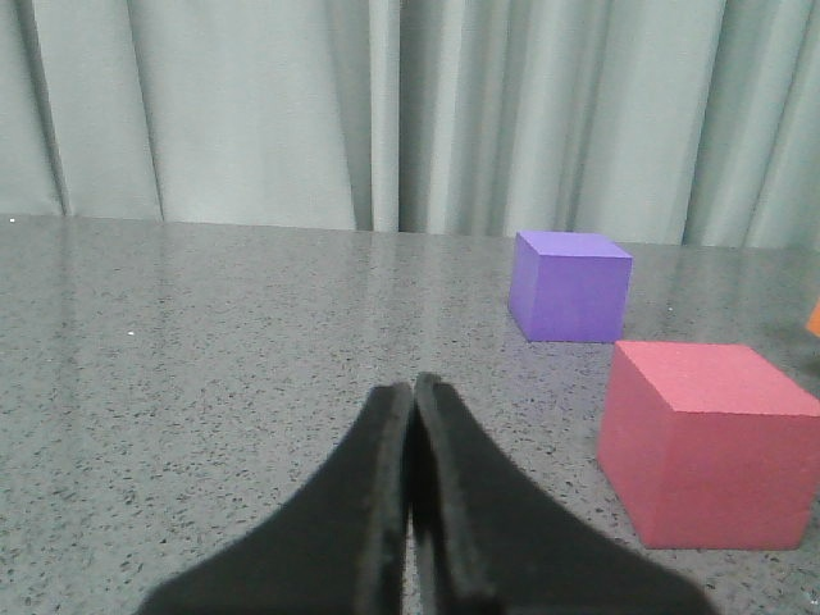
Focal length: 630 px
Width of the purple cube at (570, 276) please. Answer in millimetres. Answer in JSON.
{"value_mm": 79}
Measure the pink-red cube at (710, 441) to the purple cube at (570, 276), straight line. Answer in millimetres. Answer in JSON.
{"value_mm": 186}
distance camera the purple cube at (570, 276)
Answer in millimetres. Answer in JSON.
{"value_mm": 399}
